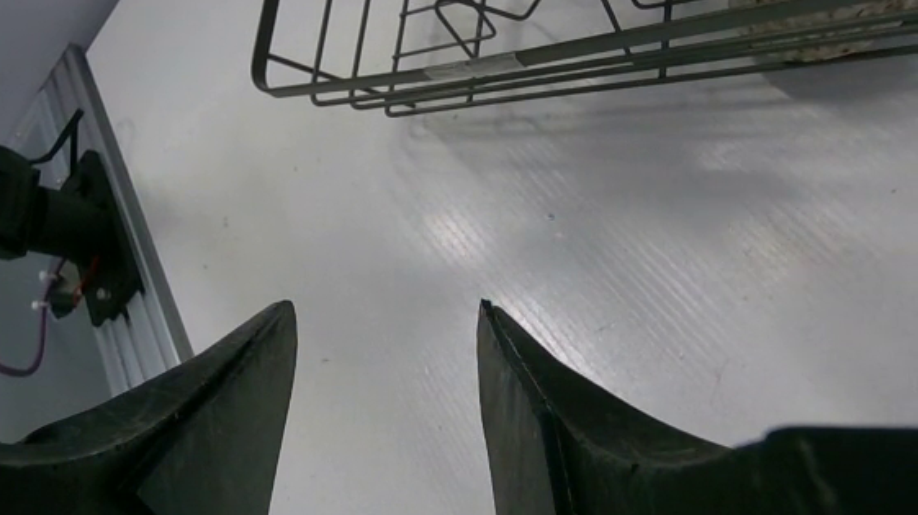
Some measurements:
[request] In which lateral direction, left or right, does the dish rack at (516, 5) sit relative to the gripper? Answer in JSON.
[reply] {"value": "right"}
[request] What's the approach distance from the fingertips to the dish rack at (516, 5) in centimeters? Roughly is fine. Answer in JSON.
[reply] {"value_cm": 28}
